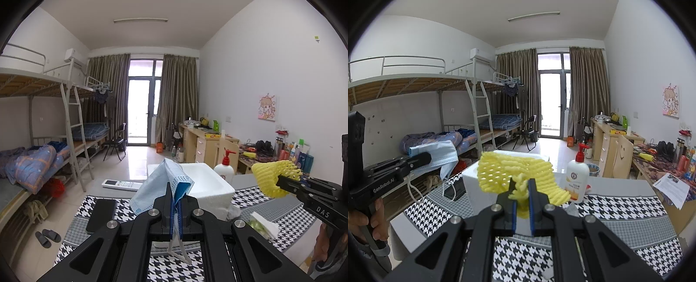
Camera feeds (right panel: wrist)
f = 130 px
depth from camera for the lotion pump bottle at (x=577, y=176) about 0.36 m
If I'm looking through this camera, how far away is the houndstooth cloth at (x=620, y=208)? about 0.32 m
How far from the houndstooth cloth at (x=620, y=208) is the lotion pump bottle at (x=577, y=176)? about 0.21 m
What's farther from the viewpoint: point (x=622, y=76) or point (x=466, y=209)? point (x=622, y=76)
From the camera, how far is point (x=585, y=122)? about 2.89 m
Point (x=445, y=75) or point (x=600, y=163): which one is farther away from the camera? point (x=600, y=163)
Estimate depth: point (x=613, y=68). about 2.14 m
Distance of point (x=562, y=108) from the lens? about 3.53 m
